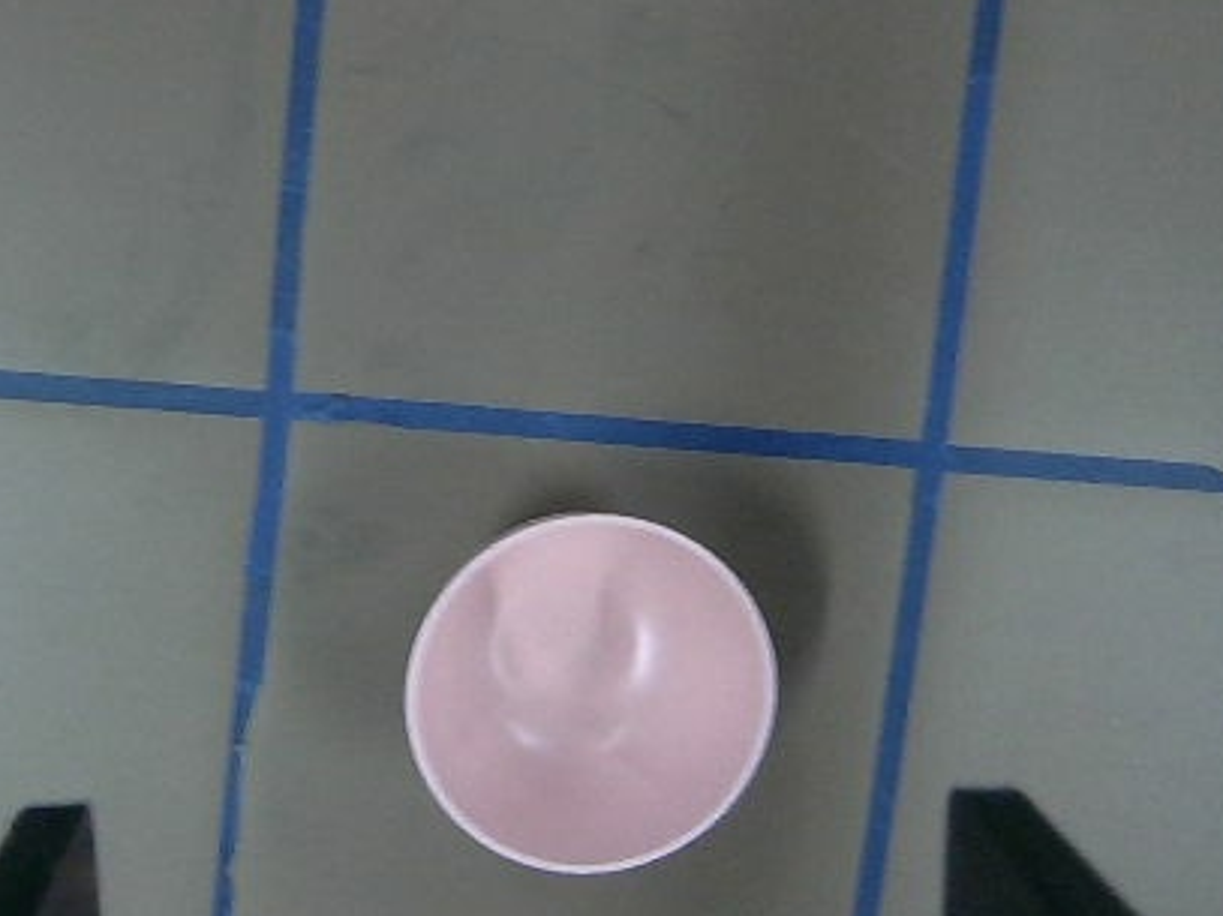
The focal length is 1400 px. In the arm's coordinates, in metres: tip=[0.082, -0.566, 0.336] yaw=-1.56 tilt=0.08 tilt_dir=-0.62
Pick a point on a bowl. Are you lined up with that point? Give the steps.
Bowl: pixel (593, 662)
Spot straight below the gripper: (405, 459)
Gap right in the picture ≈ 0.065 m
Gap up in the picture ≈ -0.076 m
Picture right, in the arm's axes = (cos(yaw), sin(yaw)) = (cos(-1.56), sin(-1.56)) = (0.011, -1.000)
Picture up, in the arm's axes = (-sin(yaw), cos(yaw)) = (1.000, 0.011)
Move = gap right * picture right + gap up * picture up = 0.065 * (0.011, -1.000) + (-0.076) * (1.000, 0.011) = (-0.075, -0.066) m
Goal = tip + move = (0.082, -0.566) + (-0.075, -0.066) = (0.007, -0.632) m
Length of the move = sqrt((-0.075)^2 + (-0.066)^2) = 0.100 m
Lined up (within 0.02 m)? 0.100 >= 0.02, so no
